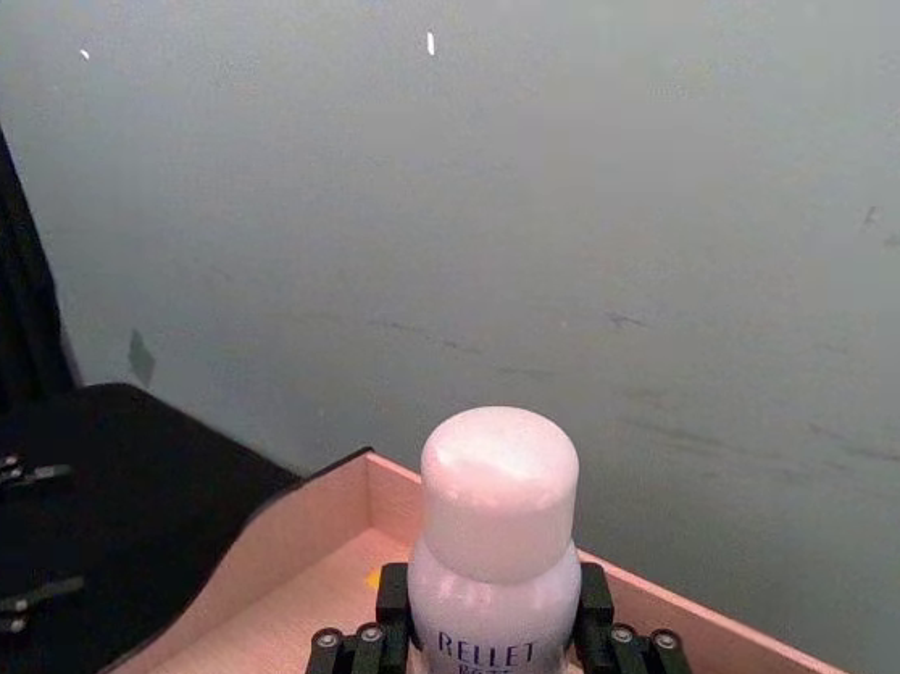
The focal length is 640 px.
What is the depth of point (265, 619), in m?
0.334
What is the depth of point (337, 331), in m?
0.511
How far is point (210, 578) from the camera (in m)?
0.319
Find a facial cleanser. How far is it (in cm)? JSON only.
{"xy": [495, 600], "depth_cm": 13.4}
